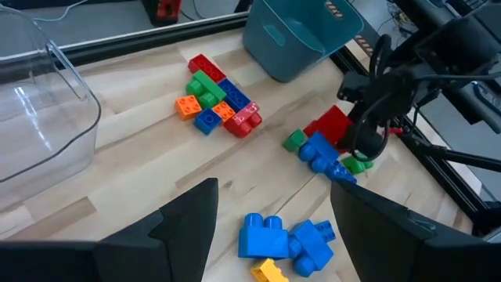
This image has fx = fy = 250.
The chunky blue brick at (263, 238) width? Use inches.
Roughly 2.7 inches.
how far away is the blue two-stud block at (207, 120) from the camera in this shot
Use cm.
Roughly 41.3 centimetres.
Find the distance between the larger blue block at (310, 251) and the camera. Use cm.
Roughly 36.9 centimetres.
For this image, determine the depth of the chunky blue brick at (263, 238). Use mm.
Roughly 347 millimetres.
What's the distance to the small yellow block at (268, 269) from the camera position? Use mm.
Roughly 331 millimetres.
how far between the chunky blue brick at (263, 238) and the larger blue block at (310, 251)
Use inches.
Roughly 3.1 inches.
